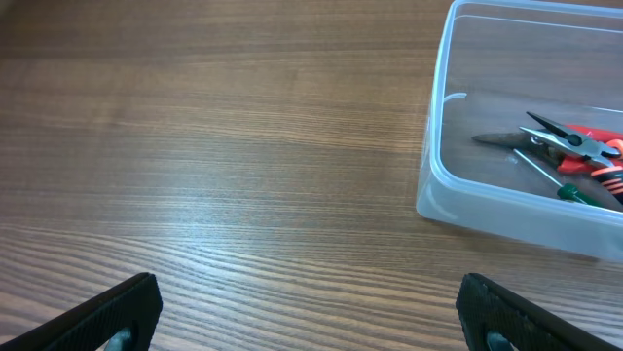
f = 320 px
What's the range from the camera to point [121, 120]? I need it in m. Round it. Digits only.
0.37
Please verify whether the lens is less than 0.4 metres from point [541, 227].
Yes
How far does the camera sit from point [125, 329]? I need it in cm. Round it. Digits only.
8
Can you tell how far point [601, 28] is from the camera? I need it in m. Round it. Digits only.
0.27
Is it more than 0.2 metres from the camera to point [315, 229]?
Yes
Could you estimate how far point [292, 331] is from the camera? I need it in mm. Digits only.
258
